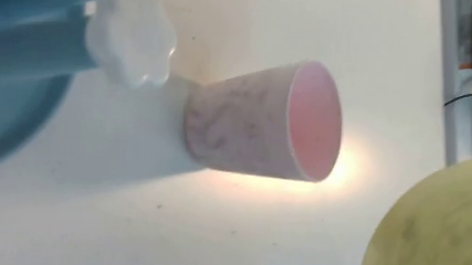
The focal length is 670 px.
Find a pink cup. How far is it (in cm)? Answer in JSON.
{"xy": [266, 124], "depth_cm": 38.6}
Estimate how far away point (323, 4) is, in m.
0.599
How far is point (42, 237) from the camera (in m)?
0.332
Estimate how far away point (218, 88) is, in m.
0.419
